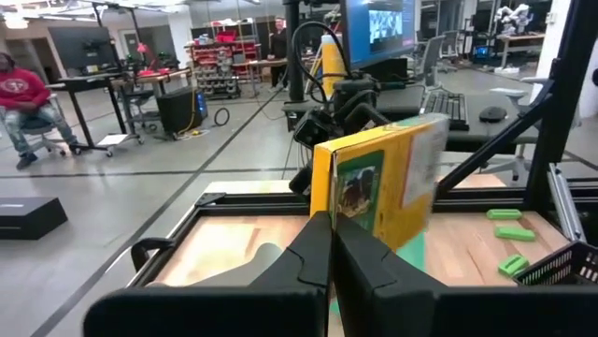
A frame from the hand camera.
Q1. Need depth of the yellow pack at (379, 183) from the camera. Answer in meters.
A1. 0.128 m

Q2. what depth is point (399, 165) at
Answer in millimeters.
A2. 137 mm

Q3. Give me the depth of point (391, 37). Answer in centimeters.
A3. 109.1 cm

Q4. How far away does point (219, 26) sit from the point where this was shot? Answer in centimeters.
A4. 471.1 cm

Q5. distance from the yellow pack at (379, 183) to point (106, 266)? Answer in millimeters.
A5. 2104 mm

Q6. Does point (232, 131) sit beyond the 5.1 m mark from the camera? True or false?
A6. false

